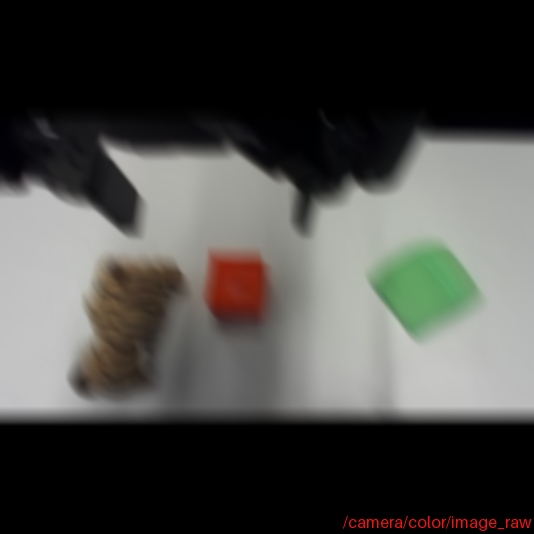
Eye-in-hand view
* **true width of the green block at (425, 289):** 9.3 cm.
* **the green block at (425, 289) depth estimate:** 31.3 cm.
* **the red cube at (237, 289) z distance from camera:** 29.2 cm.
